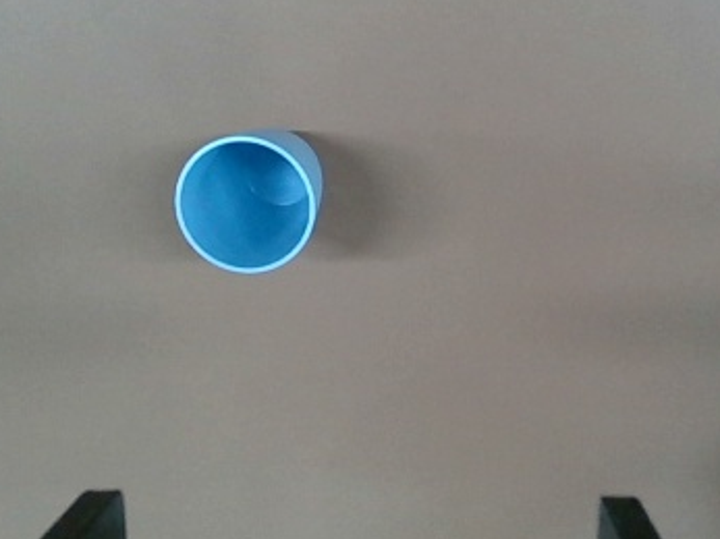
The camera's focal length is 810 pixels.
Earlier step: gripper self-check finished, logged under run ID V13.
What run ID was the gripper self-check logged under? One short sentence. The gripper self-check was logged under run ID V13.
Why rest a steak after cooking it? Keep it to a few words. so it keeps its juices
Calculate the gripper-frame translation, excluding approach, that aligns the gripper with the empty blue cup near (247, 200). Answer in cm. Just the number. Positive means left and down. 10.2, -3.2
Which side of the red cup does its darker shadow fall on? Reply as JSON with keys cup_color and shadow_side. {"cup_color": "blue, not red", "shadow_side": "right"}
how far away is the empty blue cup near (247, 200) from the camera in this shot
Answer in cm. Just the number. 53.5
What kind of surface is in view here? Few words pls plain greyish-brown flat surface
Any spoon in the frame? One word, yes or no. No
